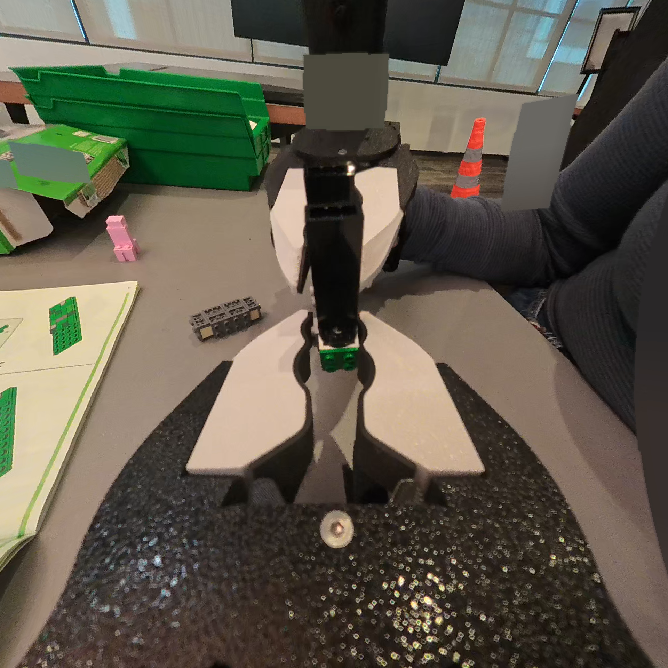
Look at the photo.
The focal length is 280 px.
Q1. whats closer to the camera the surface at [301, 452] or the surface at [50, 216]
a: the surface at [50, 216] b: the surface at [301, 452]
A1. b

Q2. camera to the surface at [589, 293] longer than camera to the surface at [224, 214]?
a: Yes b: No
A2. b

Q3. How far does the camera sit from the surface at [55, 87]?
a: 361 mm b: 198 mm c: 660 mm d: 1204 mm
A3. a

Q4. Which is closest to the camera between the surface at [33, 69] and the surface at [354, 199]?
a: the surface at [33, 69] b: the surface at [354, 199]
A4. b

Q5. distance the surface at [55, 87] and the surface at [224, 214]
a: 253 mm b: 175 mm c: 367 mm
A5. a

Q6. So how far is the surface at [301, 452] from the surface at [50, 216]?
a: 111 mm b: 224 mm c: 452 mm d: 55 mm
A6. c

